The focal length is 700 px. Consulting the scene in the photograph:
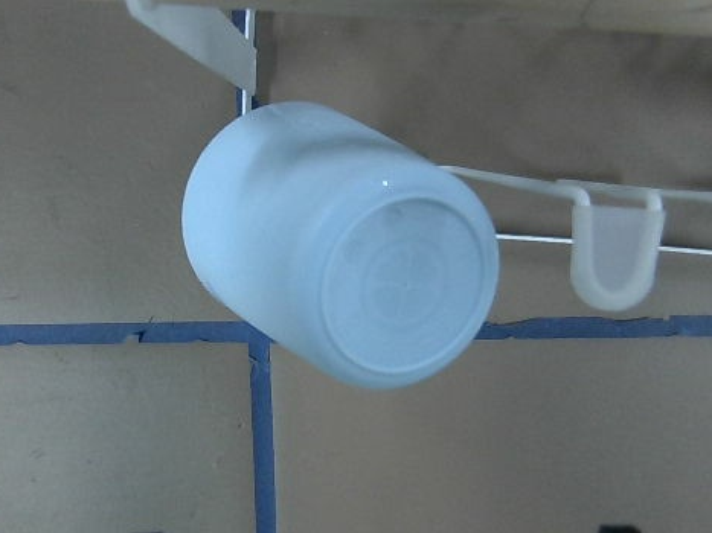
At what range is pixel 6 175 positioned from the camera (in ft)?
1.046

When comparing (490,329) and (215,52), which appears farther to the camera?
(490,329)

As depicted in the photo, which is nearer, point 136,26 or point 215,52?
point 215,52

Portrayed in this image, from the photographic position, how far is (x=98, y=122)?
315 mm

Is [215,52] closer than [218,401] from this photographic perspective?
Yes

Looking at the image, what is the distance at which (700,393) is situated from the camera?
0.328 metres

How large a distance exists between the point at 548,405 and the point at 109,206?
223 mm

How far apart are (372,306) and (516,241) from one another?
169mm

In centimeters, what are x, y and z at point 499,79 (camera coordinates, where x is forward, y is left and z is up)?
(31.0, -6.2, 8.1)

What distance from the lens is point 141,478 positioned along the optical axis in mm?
338

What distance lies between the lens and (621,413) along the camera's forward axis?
0.330 meters

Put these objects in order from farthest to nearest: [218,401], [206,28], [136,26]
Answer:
1. [218,401]
2. [136,26]
3. [206,28]

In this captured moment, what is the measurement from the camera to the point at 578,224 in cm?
16.5

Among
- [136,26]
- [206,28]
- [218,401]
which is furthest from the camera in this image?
[218,401]

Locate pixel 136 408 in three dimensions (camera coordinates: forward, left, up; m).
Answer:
(0.333, 0.105, -0.068)

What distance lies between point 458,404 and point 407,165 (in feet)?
0.630

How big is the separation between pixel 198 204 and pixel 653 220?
0.406ft

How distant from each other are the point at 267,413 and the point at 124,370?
7.1 centimetres

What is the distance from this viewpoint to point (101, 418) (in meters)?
0.334

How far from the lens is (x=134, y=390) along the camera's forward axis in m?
0.331

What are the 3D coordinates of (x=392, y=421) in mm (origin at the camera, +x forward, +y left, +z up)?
(332, -17, -73)

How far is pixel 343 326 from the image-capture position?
0.163 meters

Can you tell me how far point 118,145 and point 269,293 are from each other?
7.00 inches
